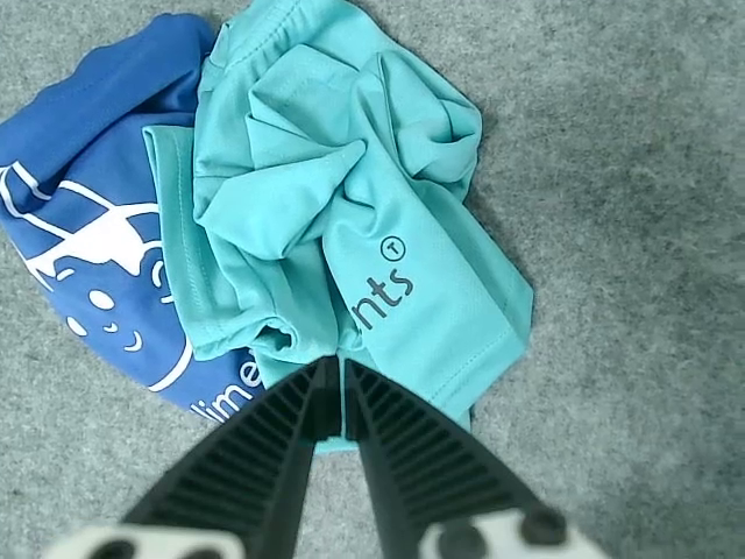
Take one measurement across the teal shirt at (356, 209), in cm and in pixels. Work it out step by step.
Real size ~ 14.8 cm
Opposite edges: (167, 266), (471, 175)
Size in the image = sqrt((471 - 167)**2 + (266 - 175)**2) = 317 px
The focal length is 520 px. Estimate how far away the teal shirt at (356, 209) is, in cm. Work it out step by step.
Distance = focal length * real size / size in the image = 520 * 14.8 / 317 = 24.3 cm
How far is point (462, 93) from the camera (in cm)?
25.7
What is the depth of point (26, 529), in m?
0.31
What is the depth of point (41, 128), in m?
0.23
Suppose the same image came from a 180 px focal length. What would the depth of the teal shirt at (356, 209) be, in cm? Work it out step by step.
Distance = focal length * real size / size in the image = 180 * 14.8 / 317 = 8.4 cm
